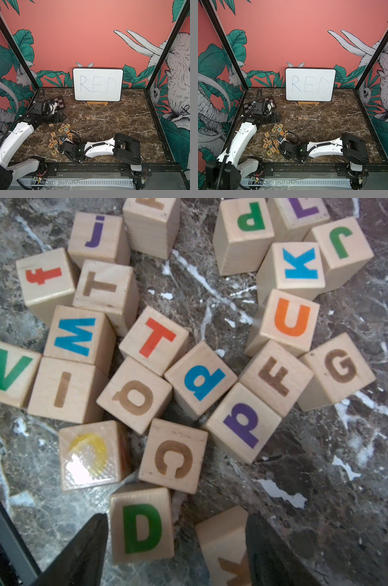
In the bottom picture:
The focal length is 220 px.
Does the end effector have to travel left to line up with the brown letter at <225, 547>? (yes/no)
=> no
